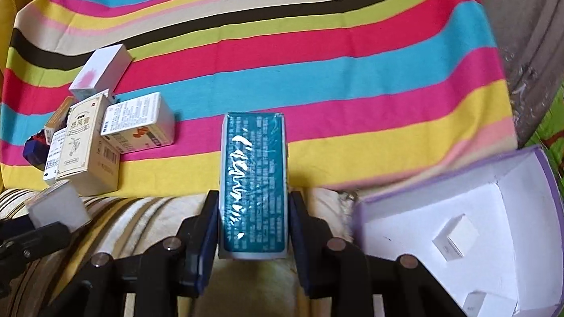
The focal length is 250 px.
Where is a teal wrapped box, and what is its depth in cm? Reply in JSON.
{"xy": [254, 184], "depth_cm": 10.5}
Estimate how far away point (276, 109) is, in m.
0.25
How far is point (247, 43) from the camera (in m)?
0.31
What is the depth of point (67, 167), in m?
0.18
